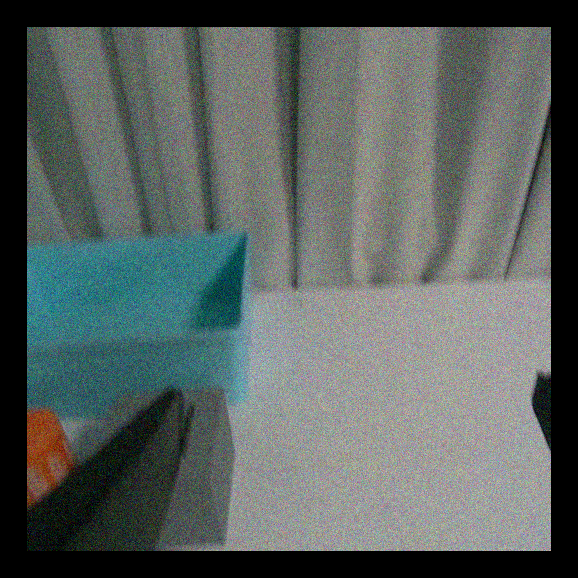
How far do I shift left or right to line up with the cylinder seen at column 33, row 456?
8.1 in to the left.
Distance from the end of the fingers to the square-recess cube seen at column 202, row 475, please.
Approximately 8.9 in.
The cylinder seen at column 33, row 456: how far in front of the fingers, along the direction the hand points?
Approximately 5.3 in.
